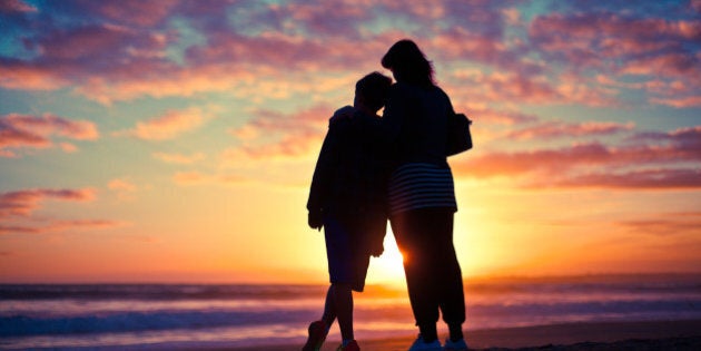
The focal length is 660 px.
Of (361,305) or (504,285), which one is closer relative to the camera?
(361,305)

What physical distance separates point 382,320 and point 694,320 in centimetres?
479

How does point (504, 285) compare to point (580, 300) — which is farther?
point (504, 285)

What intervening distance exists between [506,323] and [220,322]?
15.2 feet

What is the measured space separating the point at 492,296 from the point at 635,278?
2642 cm

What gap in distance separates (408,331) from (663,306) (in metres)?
6.98

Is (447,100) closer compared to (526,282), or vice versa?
(447,100)

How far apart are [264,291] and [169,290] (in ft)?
12.1

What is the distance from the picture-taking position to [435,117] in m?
4.06

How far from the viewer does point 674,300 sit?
48.8ft

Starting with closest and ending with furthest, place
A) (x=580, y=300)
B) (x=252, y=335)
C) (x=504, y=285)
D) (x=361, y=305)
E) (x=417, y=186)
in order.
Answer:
(x=417, y=186) → (x=252, y=335) → (x=361, y=305) → (x=580, y=300) → (x=504, y=285)

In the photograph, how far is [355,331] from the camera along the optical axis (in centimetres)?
923

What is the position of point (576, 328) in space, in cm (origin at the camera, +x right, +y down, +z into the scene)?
(298, 201, 870)

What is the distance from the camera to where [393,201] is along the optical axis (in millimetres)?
4016

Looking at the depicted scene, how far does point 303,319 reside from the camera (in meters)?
11.3

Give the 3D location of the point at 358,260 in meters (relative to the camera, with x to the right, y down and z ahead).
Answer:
(0.05, 0.50, 3.89)

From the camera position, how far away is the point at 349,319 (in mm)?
3893

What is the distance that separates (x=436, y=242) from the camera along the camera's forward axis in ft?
12.9

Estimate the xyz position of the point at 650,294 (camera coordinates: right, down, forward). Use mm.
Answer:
(8709, 3458, 19156)

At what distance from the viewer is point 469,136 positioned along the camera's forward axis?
4.23 meters

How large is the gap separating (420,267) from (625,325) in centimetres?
621

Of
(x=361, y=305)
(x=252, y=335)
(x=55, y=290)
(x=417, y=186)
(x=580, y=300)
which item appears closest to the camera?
(x=417, y=186)

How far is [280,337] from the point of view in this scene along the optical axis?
861 centimetres
